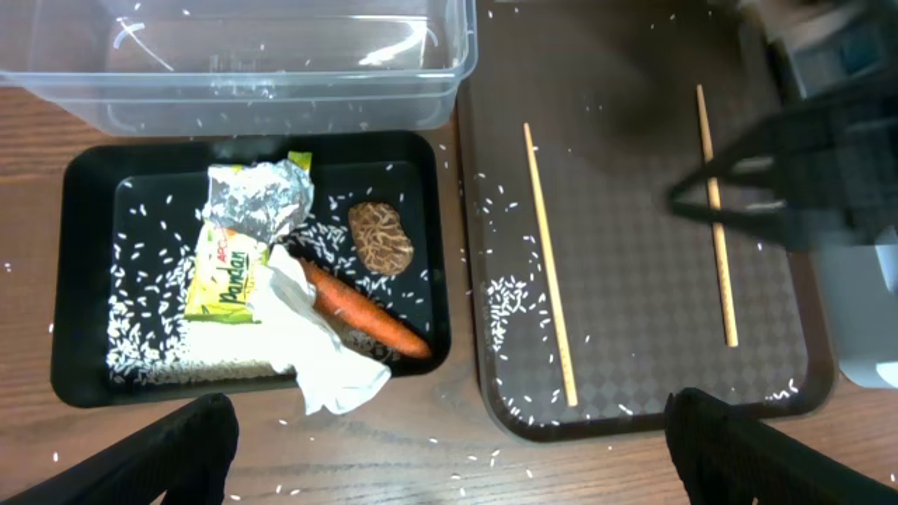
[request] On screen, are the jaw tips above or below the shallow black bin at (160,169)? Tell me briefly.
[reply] The jaw tips appear below the shallow black bin at (160,169) in the frame.
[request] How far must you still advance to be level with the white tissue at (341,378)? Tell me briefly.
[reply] Something like 6.1 inches.
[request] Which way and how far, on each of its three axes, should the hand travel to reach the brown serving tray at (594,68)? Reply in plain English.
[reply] 5.2 inches to the right, 1.6 inches up and 15.2 inches forward to reach the brown serving tray at (594,68).
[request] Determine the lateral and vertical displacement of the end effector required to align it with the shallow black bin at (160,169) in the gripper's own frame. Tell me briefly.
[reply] Move 9.3 inches to the left and 1.1 inches down.
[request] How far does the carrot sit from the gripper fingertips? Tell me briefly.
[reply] I'd put it at 10.1 inches.
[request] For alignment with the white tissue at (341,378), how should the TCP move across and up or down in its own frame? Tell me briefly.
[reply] Shift 2.8 inches to the left and 5.0 inches down.
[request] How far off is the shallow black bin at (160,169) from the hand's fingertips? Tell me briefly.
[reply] 14.6 inches in a straight line.
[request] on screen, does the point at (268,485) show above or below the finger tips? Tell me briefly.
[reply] In the photo, the point at (268,485) is below the finger tips.
